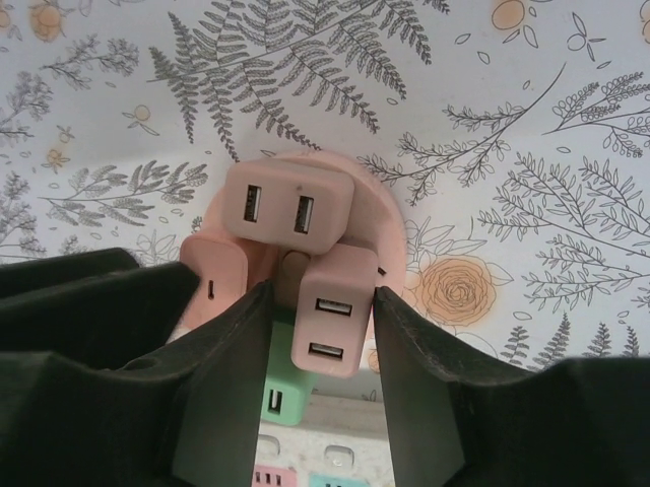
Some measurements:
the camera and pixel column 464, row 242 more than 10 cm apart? yes
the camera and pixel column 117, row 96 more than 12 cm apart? yes
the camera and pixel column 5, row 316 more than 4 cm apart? yes
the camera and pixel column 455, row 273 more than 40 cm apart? no
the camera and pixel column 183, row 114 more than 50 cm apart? no
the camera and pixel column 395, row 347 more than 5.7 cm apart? yes
